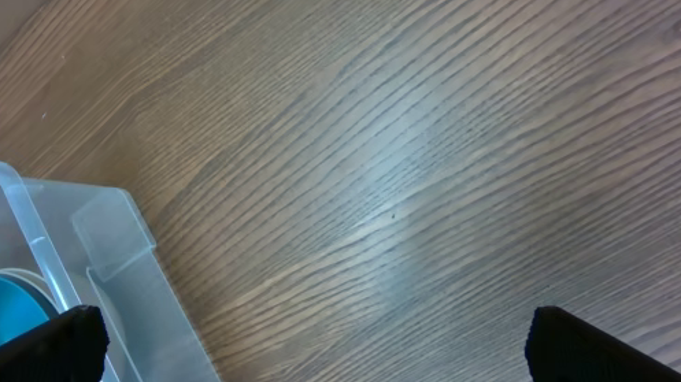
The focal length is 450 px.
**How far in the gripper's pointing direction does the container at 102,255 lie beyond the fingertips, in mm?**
282 mm

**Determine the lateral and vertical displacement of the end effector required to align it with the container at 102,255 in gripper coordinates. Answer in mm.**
203 mm left / 183 mm down

